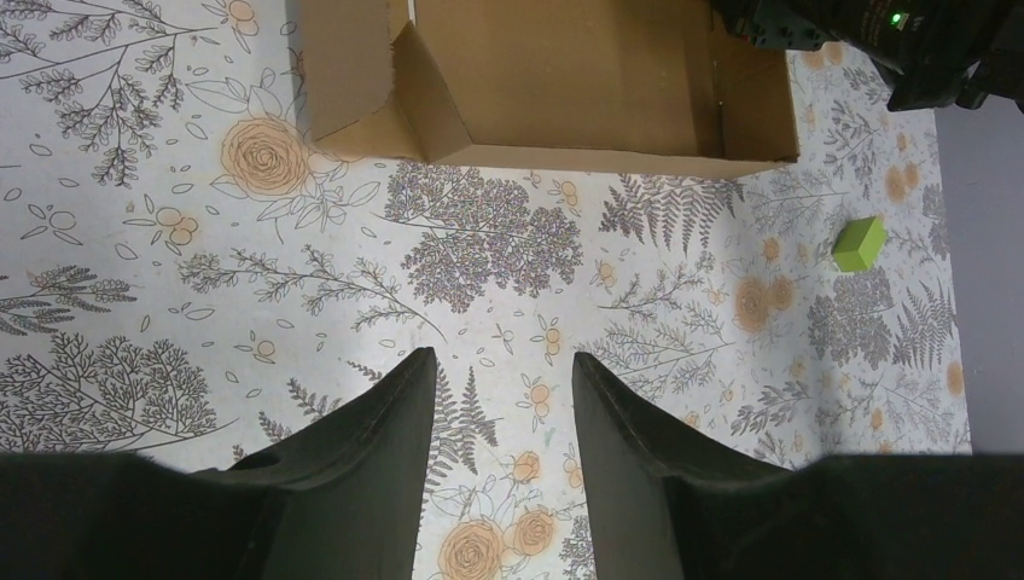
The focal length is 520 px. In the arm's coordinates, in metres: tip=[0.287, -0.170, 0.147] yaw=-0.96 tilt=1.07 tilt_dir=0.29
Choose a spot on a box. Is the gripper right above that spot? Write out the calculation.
Box: pixel (577, 85)
Spot straight below the gripper: (377, 356)
Gap right in the picture ≈ 0.128 m
Gap up in the picture ≈ 0.180 m
Picture right, in the arm's axes = (cos(yaw), sin(yaw)) = (cos(-0.96), sin(-0.96)) = (0.574, -0.819)
Picture up, in the arm's axes = (-sin(yaw), cos(yaw)) = (0.819, 0.574)
Move = gap right * picture right + gap up * picture up = 0.128 * (0.574, -0.819) + 0.180 * (0.819, 0.574) = (0.221, -0.002) m
New position = tip + move = (0.287, -0.170) + (0.221, -0.002) = (0.508, -0.172) m
Length of the move = sqrt(0.221^2 + (-0.002)^2) = 0.221 m
Lined up (within 0.02 m)? 0.221 >= 0.02, so no
